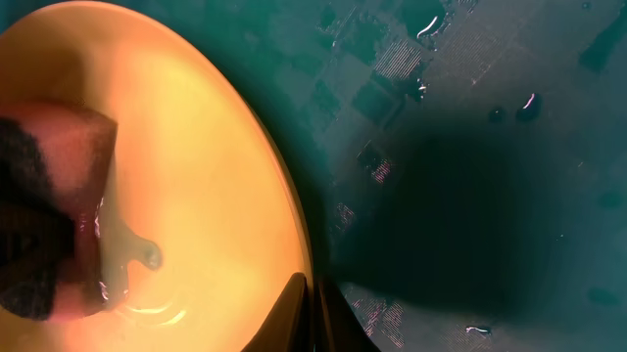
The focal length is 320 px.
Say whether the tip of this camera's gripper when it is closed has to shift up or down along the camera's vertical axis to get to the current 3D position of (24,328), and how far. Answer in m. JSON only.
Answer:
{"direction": "down", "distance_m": 0.043}

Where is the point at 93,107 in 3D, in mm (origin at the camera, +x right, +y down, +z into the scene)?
(-91, -29, 133)

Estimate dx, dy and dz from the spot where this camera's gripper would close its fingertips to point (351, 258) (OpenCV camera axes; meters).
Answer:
(0.013, -0.008, 0.007)

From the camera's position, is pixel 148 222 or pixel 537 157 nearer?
pixel 537 157

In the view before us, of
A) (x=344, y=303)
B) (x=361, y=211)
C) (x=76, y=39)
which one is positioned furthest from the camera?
(x=76, y=39)

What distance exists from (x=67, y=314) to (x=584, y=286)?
0.191m

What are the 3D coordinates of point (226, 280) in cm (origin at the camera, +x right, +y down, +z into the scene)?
(-3.1, 3.9, 11.8)

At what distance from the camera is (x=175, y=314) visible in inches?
5.10

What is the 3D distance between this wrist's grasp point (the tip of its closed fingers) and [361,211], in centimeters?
2.9

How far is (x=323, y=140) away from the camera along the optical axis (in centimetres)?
10.1

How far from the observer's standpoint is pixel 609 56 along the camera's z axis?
74mm

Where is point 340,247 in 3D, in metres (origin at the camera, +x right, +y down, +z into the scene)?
(0.010, 0.024, 0.103)

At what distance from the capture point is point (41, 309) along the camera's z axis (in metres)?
0.134

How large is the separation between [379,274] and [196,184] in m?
0.072

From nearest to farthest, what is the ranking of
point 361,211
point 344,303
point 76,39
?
point 344,303
point 361,211
point 76,39

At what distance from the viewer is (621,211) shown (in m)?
0.077

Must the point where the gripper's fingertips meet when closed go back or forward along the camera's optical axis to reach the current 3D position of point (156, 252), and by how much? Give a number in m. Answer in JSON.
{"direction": "forward", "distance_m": 0.034}

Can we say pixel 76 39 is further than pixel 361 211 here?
Yes

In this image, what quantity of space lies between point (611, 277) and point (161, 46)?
0.152 metres

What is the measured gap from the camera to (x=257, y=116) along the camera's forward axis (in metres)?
0.107

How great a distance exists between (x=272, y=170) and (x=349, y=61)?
42 mm

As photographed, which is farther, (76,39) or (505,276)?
(76,39)

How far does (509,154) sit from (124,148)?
13.6 centimetres

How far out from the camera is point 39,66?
0.135 meters

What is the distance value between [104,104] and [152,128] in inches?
1.10

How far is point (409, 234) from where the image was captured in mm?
95

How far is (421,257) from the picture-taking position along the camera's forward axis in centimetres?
9.4
